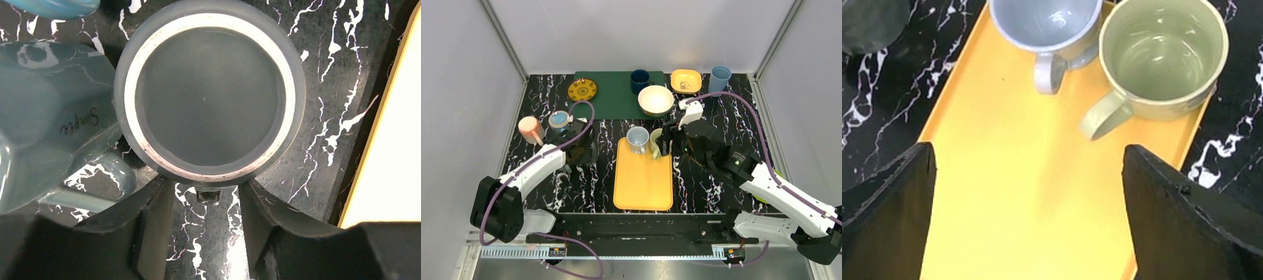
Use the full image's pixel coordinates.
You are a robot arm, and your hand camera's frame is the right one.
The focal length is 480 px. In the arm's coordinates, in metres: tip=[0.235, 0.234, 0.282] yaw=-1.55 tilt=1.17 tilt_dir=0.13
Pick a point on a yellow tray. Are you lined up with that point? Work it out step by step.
Yellow tray: at (1029, 258)
Where the gripper would land if it went straight down: (1112, 204)
Offset right in the picture ≈ -0.072 m
Offset up in the picture ≈ -0.044 m
Picture right, in the arm's axes = (cos(yaw), sin(yaw)) = (cos(-1.55), sin(-1.55)) = (0.021, -1.000)
Picture up, in the arm's axes = (-sin(yaw), cos(yaw)) = (1.000, 0.021)
Move = offset right · picture right + offset up · picture up = -0.072 · (0.021, -1.000) + (-0.044) · (1.000, 0.021) = (-0.046, 0.071) m
Goal = tip + move = (0.235, 0.234) + (-0.046, 0.071) = (0.189, 0.305) m
Length of the move = √((-0.046)² + 0.071²) = 0.085 m
Lined up (within 0.02 m)? 0.085 ≥ 0.02, so no
